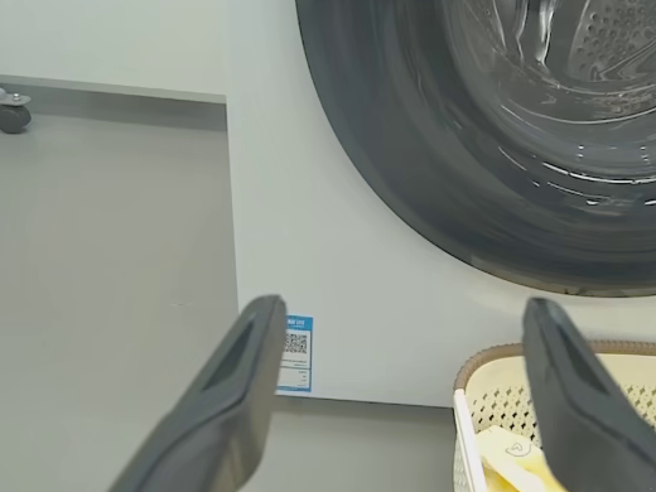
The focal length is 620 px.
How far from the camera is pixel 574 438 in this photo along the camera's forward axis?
0.258 ft

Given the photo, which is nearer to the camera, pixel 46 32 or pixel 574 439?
pixel 574 439

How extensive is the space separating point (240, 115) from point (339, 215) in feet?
0.368

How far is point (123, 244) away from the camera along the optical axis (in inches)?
35.13

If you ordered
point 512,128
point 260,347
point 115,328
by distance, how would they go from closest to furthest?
point 260,347, point 512,128, point 115,328

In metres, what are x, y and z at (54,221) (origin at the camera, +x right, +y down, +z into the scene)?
(-0.391, -0.035, 0.938)

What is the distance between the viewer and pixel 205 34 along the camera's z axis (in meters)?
1.076

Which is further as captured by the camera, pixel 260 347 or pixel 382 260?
pixel 382 260

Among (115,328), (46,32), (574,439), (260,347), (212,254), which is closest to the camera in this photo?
(574,439)

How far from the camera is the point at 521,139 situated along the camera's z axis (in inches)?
17.94

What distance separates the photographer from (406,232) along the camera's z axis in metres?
0.512

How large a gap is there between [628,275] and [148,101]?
107.2cm

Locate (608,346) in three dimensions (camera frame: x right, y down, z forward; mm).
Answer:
(263, 96, 557)

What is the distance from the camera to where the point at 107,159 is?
1.095 meters

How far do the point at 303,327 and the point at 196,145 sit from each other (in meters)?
0.645

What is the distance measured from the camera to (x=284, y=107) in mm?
461

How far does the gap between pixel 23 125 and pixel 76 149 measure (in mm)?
135

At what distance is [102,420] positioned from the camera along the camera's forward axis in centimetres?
65.4

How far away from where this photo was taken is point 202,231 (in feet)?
3.009

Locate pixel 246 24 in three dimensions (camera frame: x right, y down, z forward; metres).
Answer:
(-0.056, -0.153, 0.430)

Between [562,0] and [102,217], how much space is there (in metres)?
0.734

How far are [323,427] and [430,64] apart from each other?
0.393 m

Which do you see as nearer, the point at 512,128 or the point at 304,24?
the point at 304,24
